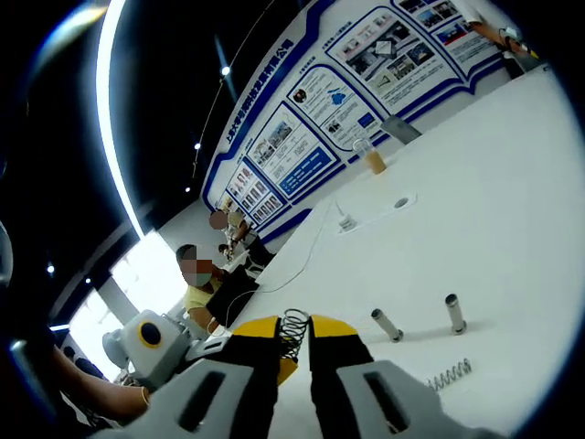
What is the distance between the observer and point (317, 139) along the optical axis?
2214 millimetres

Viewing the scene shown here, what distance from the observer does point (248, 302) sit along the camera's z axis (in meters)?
0.685

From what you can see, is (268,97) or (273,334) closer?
(273,334)

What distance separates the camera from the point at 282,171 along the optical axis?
2.822 m

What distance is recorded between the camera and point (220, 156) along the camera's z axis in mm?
3277

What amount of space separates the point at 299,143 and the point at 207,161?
228.0cm

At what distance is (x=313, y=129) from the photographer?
2148mm

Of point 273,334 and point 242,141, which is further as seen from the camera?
point 242,141

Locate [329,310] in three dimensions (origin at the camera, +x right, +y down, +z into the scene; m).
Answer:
(0.060, 0.151, 0.318)

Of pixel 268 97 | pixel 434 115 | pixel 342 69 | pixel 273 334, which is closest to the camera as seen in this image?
pixel 273 334

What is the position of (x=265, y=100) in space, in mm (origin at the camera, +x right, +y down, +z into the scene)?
(-406, -1682, 2149)

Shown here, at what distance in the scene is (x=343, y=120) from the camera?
6.206ft

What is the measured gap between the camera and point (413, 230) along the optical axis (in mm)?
312

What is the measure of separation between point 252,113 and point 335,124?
4.022 feet

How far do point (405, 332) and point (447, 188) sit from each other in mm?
307

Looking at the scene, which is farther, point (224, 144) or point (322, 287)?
point (224, 144)

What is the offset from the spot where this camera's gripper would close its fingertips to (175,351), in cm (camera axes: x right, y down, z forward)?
(-12.4, 6.4, 0.8)

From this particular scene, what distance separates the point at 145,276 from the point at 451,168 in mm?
5033

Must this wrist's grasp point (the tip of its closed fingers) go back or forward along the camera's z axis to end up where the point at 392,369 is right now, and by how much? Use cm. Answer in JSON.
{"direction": "back", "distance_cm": 7.9}

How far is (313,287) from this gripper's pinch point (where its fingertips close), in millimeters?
322

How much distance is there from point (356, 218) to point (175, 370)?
580 millimetres

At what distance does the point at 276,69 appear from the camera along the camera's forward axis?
178.2 centimetres

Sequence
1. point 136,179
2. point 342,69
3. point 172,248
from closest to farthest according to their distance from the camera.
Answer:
point 342,69 → point 136,179 → point 172,248

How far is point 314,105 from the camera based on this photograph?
1.928m

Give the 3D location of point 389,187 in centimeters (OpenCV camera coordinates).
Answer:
(30.1, -12.3, 55.8)

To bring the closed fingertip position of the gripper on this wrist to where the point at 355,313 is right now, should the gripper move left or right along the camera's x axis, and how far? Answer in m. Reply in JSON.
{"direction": "right", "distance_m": 0.087}

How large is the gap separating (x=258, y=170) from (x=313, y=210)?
2.179 metres
